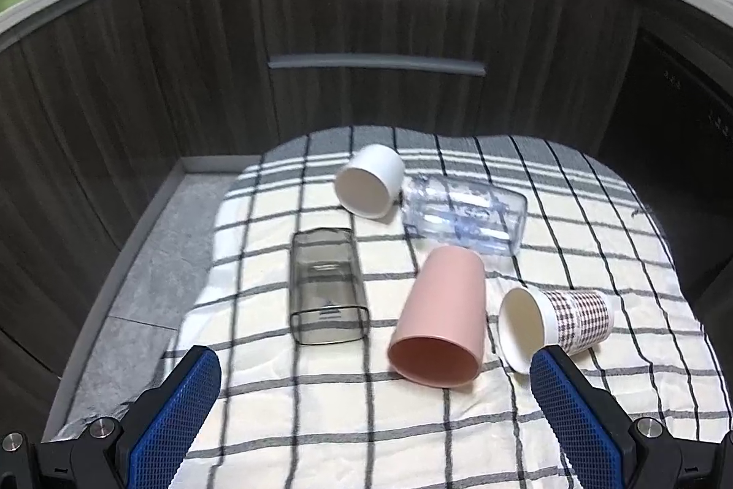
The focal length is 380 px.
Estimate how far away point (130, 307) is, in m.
0.88
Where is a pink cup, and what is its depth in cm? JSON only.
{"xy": [441, 316], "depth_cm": 26.3}
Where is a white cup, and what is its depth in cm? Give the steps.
Pixel: (371, 181)
Endpoints: (350, 212), (394, 150)
Span in pixels = sqrt((394 - 350)^2 + (212 - 150)^2) = 76 px
Physical span: about 8.4 cm
Depth = focal length * physical span / span in pixels = 380 * 8.4 / 76 = 42.0 cm
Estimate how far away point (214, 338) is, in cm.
31.7
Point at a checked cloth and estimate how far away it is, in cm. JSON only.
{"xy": [379, 469], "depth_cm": 24.5}
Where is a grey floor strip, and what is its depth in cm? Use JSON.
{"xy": [147, 266], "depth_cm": 97.4}
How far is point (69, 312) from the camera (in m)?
0.67
